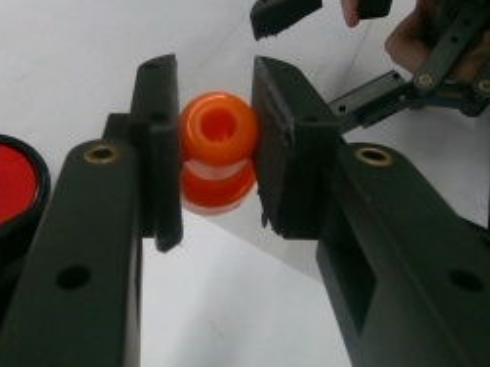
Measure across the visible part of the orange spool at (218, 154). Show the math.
Physical size ≈ 3.3 cm
Opposite edges: (218, 92), (218, 213)
Apparent size = 213 - 92 = 121 px
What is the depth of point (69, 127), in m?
0.25
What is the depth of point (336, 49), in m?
0.33
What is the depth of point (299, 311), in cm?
19.9
